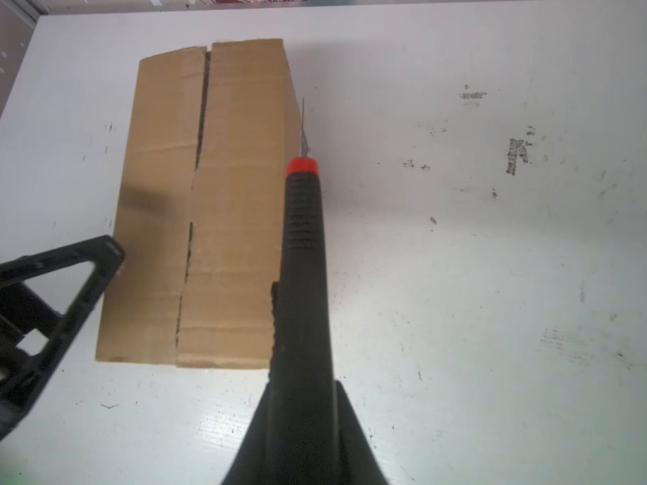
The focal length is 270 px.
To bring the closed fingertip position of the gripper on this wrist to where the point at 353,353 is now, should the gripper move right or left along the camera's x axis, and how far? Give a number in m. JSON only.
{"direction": "right", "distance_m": 0.041}

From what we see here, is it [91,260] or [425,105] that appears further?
[425,105]

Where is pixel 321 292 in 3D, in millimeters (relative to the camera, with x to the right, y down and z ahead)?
(-1, 11, 66)

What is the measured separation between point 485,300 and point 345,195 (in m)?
0.196

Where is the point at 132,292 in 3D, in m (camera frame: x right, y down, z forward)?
(-0.135, 0.033, 0.183)

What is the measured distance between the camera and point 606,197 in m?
0.330

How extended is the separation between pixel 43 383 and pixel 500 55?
1.760 feet

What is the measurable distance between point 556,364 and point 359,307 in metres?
0.206

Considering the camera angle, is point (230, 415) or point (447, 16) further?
point (447, 16)

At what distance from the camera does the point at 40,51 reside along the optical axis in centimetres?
46.4

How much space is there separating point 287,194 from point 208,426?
0.340m

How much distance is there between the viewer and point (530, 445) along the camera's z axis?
28.9 centimetres

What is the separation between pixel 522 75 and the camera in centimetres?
36.9

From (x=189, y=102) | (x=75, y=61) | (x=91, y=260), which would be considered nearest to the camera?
(x=91, y=260)

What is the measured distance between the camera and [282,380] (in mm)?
56

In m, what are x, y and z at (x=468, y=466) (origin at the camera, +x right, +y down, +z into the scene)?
(0.146, 0.213, 0.289)

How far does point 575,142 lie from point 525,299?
7.53 inches

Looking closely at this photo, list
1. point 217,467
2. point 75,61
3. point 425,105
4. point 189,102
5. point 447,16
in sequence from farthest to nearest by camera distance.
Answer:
point 75,61
point 447,16
point 425,105
point 217,467
point 189,102

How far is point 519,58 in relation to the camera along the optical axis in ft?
1.227

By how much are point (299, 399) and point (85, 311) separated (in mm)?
143

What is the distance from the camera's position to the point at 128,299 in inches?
7.20

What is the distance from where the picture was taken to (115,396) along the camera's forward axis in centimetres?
33.1

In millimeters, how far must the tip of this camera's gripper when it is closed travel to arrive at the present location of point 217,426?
293

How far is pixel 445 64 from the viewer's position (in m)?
0.382

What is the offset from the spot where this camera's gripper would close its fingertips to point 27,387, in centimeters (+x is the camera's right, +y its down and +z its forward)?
(-12.6, 1.2, 2.0)

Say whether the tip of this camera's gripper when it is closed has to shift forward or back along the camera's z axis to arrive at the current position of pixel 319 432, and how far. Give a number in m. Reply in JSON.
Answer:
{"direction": "back", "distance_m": 0.043}

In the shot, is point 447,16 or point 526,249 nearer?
point 526,249
